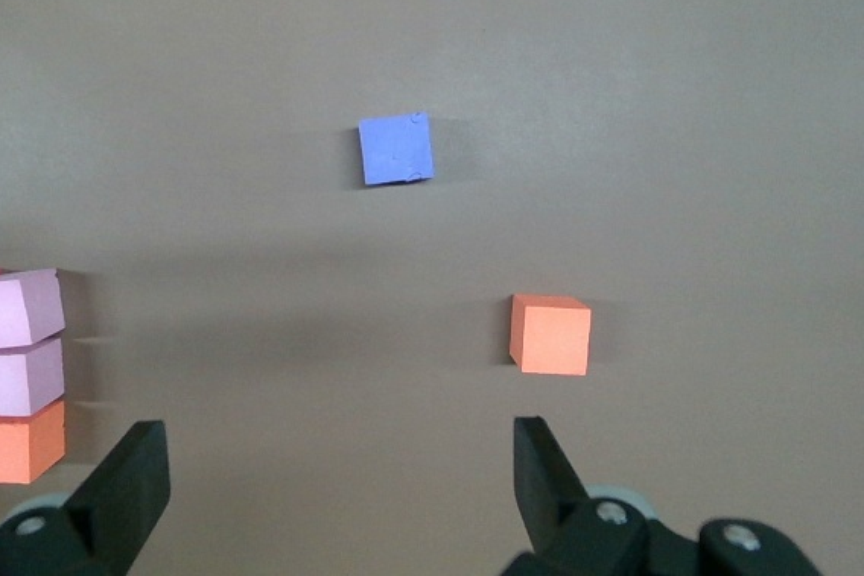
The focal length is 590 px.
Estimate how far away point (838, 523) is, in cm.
59.4
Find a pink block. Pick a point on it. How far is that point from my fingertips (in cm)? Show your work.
Where the fingertips would meet: at (341, 427), depth ~ 16.4 cm
Pink block: at (9, 382), depth ~ 54.8 cm
Forward = object depth - fingertip depth = 54.8 - 16.4 = 38.4 cm
Right of the fingertips ~ -33.8 cm
Down from the fingertips ~ 9.9 cm
Distance = sqrt(forward**2 + right**2 + down**2) = sqrt(38.4**2 + (-33.8)**2 + 9.9**2) = 52.1 cm
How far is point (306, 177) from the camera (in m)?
0.59
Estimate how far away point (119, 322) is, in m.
0.60
